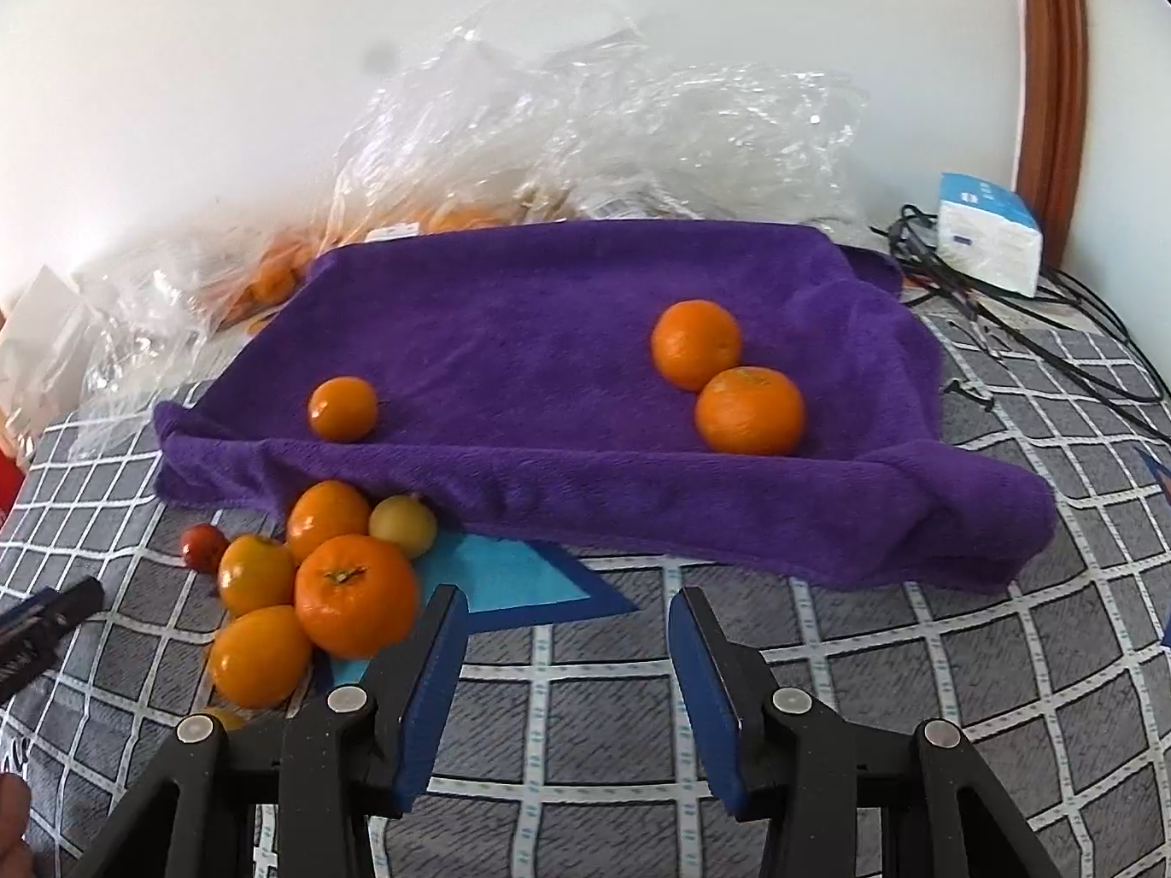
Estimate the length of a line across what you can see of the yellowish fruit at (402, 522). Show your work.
Actual size ≈ 2.4 cm
Edge pixels: (376, 507), (434, 542)
Size in pixels = √((434 − 376)² + (542 − 507)²) = 68 px
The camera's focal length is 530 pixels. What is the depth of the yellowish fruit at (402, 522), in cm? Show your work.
Distance = focal length × actual size / size in pixels = 530 × 2.4 / 68 = 18.7 cm
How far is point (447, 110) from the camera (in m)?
0.347
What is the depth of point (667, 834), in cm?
11.2
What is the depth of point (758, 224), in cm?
28.3
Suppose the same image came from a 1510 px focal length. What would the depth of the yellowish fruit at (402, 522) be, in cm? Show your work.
Distance = focal length × actual size / size in pixels = 1510 × 2.4 / 68 = 53.3 cm
